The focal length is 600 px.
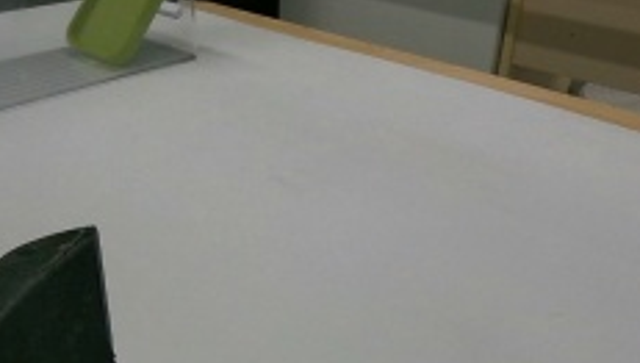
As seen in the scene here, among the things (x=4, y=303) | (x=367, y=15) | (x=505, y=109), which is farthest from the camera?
(x=367, y=15)

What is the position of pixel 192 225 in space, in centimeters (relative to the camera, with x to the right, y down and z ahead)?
(-5.9, 2.1, 28.2)

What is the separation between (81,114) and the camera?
0.39 m

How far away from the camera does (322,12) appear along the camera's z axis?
1843 millimetres

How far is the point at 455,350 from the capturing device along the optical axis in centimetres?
21.4

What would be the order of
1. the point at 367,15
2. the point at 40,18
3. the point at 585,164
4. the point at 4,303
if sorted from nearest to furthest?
the point at 4,303 → the point at 585,164 → the point at 40,18 → the point at 367,15

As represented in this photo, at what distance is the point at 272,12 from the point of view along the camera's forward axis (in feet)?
5.92

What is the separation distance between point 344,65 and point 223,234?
0.26 meters

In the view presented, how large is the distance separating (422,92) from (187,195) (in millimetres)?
217

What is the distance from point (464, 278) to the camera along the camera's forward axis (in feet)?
0.83

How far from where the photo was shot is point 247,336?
21.7cm

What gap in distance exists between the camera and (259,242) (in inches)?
10.67

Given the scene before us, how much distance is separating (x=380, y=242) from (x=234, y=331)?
0.09 meters

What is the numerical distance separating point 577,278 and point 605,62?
133.6 centimetres

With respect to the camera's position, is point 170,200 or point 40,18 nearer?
point 170,200

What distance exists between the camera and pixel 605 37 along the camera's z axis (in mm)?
1397

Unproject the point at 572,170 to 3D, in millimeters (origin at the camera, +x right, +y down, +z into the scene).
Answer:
(146, -6, 344)

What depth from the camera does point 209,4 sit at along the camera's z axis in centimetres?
68.4

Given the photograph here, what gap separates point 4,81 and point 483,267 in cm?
31.6

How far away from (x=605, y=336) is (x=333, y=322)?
103 millimetres

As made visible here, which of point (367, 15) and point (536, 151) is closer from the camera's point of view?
point (536, 151)

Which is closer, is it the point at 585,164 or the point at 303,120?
the point at 585,164

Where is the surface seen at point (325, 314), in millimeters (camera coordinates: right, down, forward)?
(2, 51, 230)
